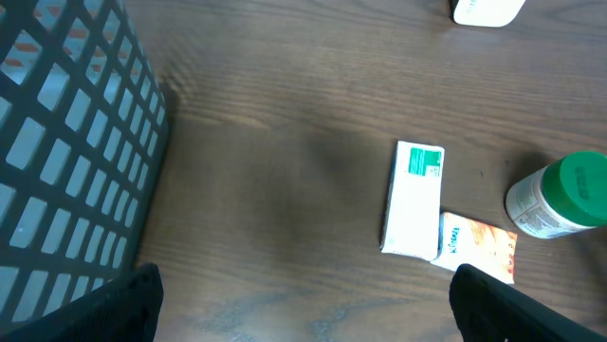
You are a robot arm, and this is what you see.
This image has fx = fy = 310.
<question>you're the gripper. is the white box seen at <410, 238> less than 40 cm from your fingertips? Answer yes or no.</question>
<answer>yes</answer>
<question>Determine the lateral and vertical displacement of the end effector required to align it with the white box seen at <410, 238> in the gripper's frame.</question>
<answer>right 10.3 cm; down 11.9 cm</answer>
